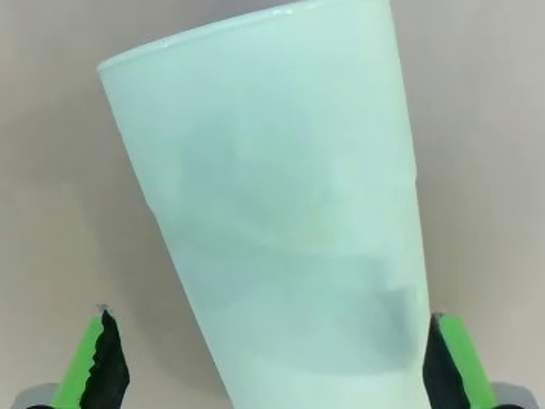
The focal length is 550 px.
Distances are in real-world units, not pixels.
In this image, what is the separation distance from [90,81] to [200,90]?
0.330ft

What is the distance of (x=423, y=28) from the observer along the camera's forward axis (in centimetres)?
19.0

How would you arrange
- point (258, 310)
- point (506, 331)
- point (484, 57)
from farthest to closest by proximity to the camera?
point (506, 331)
point (484, 57)
point (258, 310)

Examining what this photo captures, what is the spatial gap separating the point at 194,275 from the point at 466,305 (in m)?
0.120

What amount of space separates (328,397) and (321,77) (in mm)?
92

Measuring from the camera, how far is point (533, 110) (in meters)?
0.194

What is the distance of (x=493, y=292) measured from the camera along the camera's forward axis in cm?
21.0

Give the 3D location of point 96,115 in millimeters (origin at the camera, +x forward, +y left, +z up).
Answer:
(205, 68, 34)

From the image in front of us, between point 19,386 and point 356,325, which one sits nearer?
point 356,325

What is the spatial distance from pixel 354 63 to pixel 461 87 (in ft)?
0.288

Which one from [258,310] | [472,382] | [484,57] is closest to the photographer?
[472,382]

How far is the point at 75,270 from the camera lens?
0.220 metres

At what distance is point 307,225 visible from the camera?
0.134 metres

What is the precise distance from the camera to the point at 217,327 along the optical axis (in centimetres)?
15.4

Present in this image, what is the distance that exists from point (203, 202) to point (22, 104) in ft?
0.389

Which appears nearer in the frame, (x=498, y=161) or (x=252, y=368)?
(x=252, y=368)

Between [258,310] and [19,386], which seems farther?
[19,386]

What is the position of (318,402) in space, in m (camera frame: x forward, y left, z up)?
(0.157, -0.014, -0.059)

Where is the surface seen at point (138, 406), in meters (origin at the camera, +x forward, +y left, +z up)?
(0.234, 0.060, -0.092)

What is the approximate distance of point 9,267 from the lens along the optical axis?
223mm

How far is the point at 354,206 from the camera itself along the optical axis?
0.134 metres

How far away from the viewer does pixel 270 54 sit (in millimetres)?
117

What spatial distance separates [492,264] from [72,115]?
17.6 centimetres
